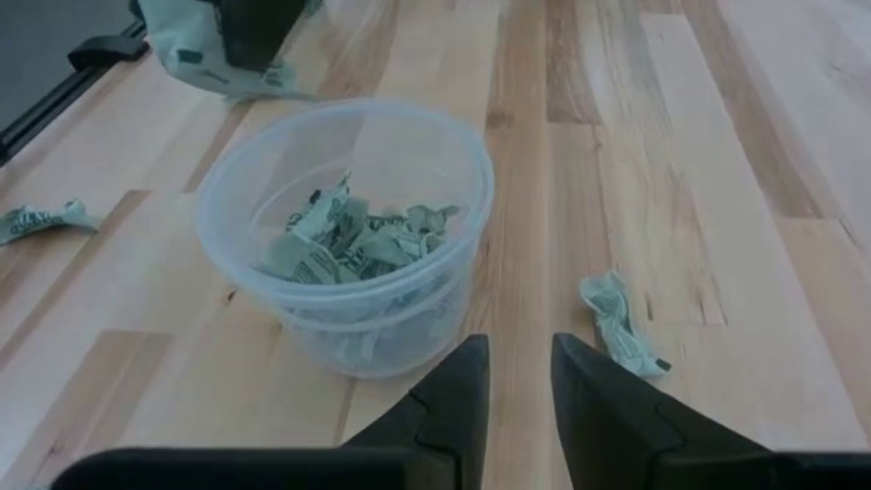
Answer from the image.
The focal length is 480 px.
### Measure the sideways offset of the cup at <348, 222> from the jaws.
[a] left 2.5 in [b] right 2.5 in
[a]

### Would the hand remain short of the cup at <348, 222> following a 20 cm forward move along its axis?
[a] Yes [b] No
[b]

